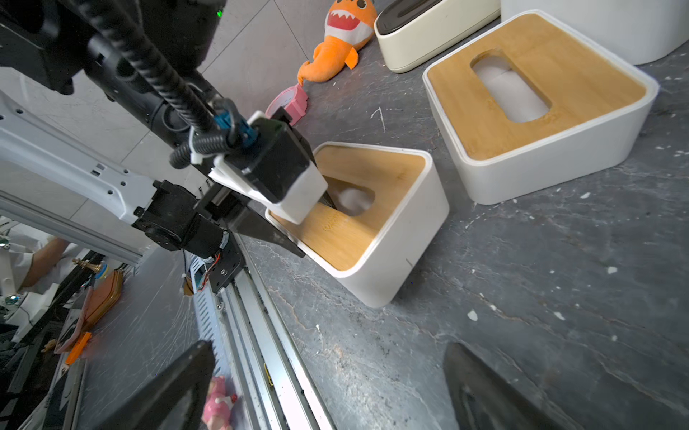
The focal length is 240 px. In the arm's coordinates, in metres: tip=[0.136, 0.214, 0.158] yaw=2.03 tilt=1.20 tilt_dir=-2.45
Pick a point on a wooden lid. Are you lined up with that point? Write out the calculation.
Wooden lid: at (585, 88)
Going straight down, the gripper lands at: (427, 389)
Offset right in the picture ~ 0.180 m
Offset up in the picture ~ 0.177 m
Picture right, in the arm's axes = (cos(yaw), sin(yaw)) = (cos(2.03), sin(2.03)) = (-0.443, 0.896)
Picture up, in the arm's axes = (-sin(yaw), cos(yaw)) = (-0.896, -0.443)
Move = offset right * picture right + offset up * picture up = 0.180 * (-0.443, 0.896) + 0.177 * (-0.896, -0.443) = (-0.238, 0.083) m
Goal = tip + move = (0.136, 0.214) + (-0.238, 0.083) = (-0.102, 0.297) m
Length of the move = sqrt((-0.238)**2 + 0.083**2) = 0.252 m
Lined up (within 0.02 m)? 0.252 >= 0.02, so no
